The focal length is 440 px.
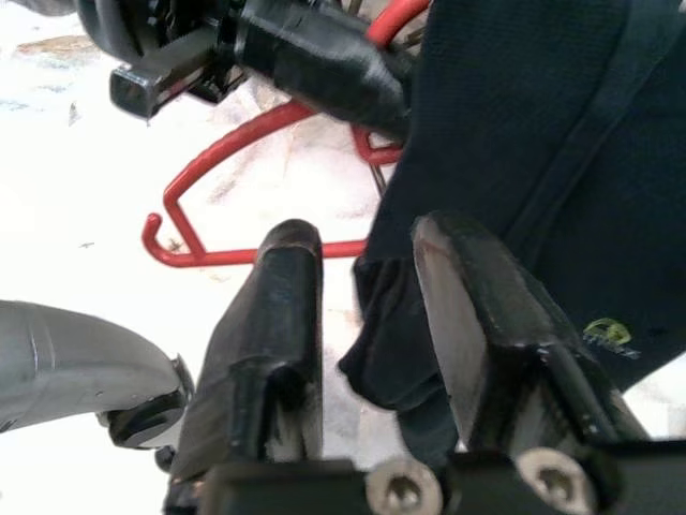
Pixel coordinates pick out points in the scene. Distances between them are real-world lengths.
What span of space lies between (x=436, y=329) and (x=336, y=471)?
0.116 feet

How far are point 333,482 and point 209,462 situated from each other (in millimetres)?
20

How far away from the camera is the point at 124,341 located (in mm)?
382

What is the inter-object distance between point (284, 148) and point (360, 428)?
63.8 cm

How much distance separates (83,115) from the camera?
109.8cm

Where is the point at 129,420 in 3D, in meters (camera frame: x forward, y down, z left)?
(0.427, 0.168, 0.211)

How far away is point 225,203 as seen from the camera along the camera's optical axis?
3.137 ft

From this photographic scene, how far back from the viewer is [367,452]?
2.397 ft

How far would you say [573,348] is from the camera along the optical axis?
6.4cm

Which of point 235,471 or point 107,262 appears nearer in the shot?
point 235,471

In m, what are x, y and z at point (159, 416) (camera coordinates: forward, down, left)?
(0.447, 0.172, 0.190)

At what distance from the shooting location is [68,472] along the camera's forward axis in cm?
72.7

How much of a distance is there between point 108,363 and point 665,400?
2.892ft

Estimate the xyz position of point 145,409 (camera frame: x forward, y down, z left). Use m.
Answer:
(0.432, 0.159, 0.198)

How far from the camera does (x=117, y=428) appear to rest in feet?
1.394

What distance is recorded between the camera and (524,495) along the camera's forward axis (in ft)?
0.182

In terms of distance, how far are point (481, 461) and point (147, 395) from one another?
17.02 inches

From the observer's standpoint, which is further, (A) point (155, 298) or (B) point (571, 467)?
(A) point (155, 298)

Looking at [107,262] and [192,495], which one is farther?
[107,262]

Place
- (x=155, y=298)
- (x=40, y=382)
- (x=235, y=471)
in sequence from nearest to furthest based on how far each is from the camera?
(x=235, y=471) → (x=40, y=382) → (x=155, y=298)

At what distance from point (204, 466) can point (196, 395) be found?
0.011 meters

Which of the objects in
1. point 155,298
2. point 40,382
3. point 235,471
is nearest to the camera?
point 235,471

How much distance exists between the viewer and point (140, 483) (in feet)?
2.335
